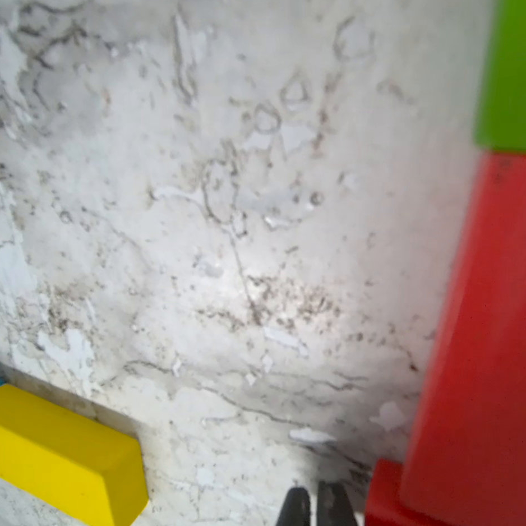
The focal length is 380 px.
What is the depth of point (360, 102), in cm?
6.1
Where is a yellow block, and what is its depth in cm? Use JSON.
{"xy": [50, 451], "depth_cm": 11.6}
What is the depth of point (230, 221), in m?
0.079
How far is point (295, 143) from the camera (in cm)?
6.7
